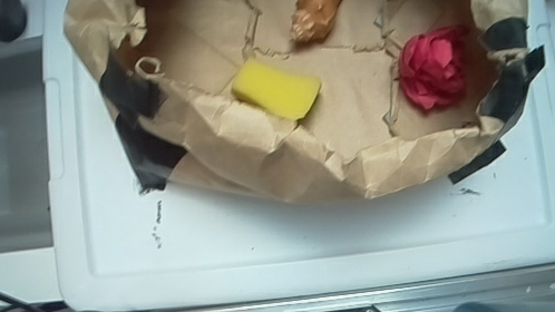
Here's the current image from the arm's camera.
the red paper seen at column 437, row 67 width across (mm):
47
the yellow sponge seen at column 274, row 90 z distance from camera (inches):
10
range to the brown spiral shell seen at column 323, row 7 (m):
0.27
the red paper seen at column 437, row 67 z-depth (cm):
24
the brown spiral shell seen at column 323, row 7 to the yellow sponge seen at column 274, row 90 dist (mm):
77
